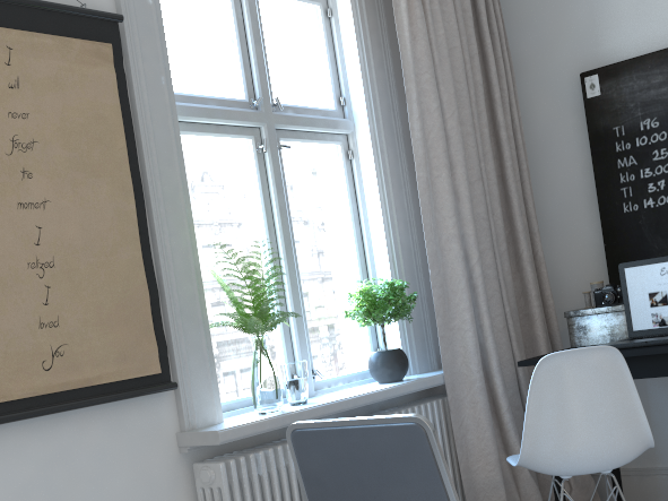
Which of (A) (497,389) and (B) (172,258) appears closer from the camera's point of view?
(B) (172,258)

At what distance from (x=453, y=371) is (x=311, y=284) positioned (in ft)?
2.15

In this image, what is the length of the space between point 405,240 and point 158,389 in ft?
4.86

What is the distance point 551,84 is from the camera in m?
4.53

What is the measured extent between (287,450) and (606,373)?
1.04 metres

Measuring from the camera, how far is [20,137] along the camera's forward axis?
272 cm

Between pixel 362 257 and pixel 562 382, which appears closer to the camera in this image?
pixel 562 382

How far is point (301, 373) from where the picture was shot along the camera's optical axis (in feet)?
11.0

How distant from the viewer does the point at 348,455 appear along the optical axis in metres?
2.28

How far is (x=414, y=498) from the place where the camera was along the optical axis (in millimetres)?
2206

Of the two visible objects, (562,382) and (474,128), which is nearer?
(562,382)

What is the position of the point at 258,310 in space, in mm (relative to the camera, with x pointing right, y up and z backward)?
(-247, -196, -3258)

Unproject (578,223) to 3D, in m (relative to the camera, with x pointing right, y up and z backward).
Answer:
(1.08, 0.12, -4.47)

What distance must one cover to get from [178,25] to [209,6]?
0.63ft

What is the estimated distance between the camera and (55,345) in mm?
2703

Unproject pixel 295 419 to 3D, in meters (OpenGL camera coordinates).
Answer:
(-0.12, -0.54, -3.17)

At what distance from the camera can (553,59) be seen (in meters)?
4.52

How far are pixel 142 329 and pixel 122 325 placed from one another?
0.07 metres

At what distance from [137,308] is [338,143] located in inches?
55.0

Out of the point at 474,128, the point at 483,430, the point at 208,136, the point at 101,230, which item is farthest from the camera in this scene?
the point at 474,128

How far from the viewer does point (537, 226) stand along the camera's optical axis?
4.44m

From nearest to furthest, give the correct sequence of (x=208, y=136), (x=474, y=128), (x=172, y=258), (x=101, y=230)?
(x=101, y=230), (x=172, y=258), (x=208, y=136), (x=474, y=128)

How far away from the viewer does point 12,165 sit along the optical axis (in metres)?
2.69
